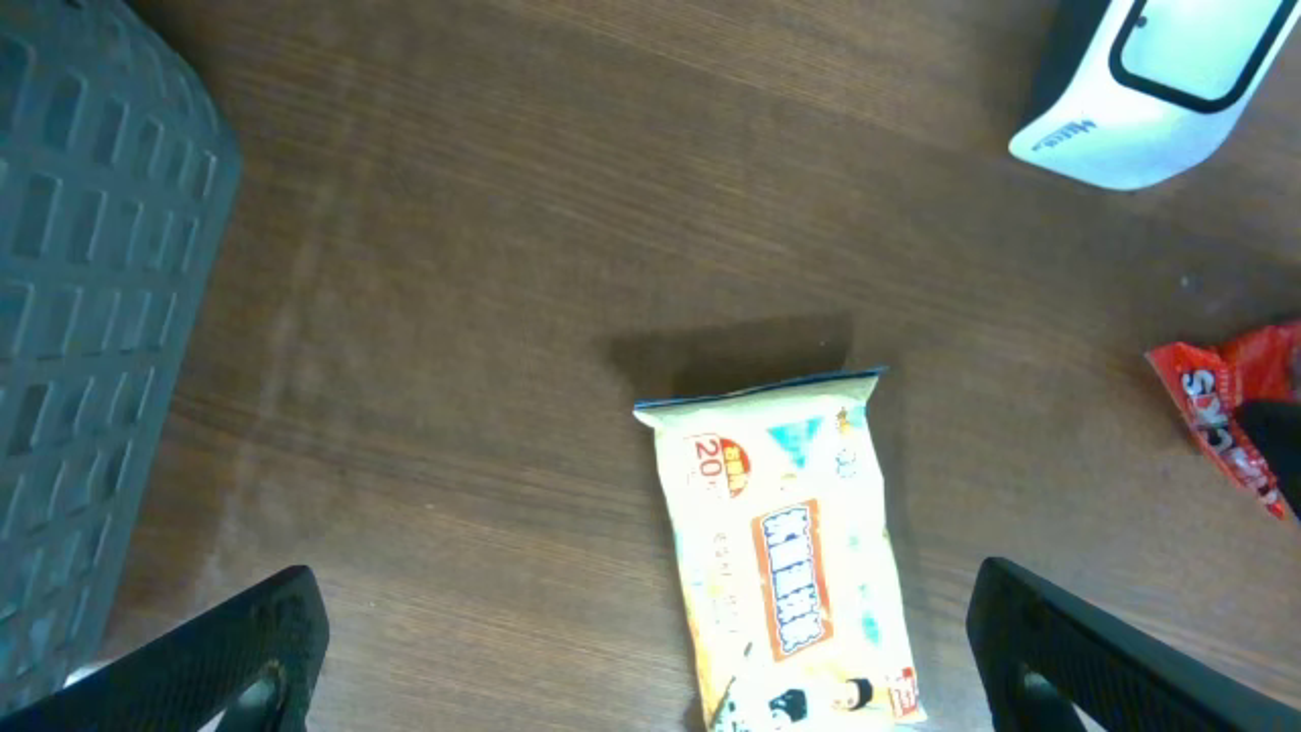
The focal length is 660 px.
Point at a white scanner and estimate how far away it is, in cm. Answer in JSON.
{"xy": [1153, 68], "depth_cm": 33.0}
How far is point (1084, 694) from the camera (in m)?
0.071
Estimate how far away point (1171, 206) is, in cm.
40.5
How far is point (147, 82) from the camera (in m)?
0.249
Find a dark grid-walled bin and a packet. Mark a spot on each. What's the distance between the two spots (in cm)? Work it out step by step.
Dark grid-walled bin: pixel (118, 153), depth ≈ 24.0 cm
Packet: pixel (769, 470), depth ≈ 34.8 cm
Difference in the image plane ≈ 29.0 cm
Depth difference = 34.8 − 24.0 = 10.8 cm
Straight-line distance = √(difference in the image plane² + depth difference²) = √(29.0² + 10.8²) = 30.9 cm
